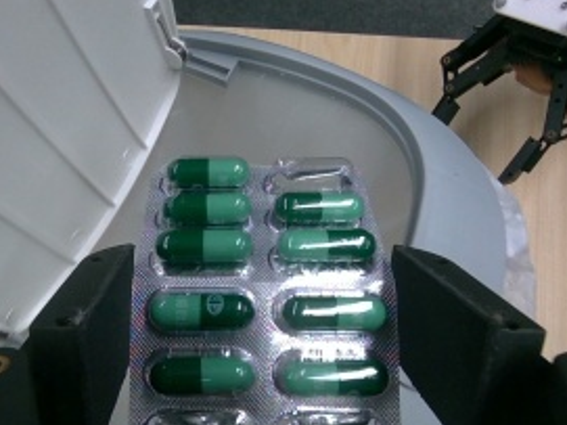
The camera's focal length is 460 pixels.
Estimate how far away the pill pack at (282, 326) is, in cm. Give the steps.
Actual span ≈ 4.9 cm
Edge pixels: (132, 326), (396, 326)
Span in pixels = 396 − 132 = 264 px
Distance = focal length × actual span ÷ span in pixels = 460 × 4.9 ÷ 264 = 8.5 cm
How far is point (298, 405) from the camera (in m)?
0.079
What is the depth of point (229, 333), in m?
0.082
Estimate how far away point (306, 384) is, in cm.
7.8
